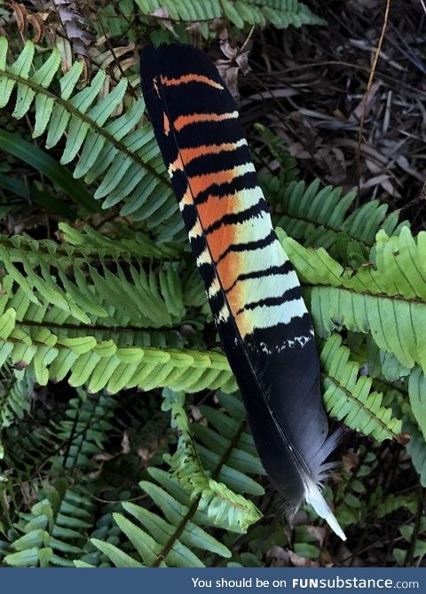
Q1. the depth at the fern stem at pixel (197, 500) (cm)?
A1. 47.4cm

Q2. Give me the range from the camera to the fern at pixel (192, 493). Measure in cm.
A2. 45.5cm

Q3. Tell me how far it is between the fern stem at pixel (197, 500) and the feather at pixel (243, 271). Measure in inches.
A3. 5.3in

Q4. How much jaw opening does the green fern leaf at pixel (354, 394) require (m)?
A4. 0.026m

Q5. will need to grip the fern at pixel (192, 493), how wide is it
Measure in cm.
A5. 5.9cm

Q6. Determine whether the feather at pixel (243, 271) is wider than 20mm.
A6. Yep

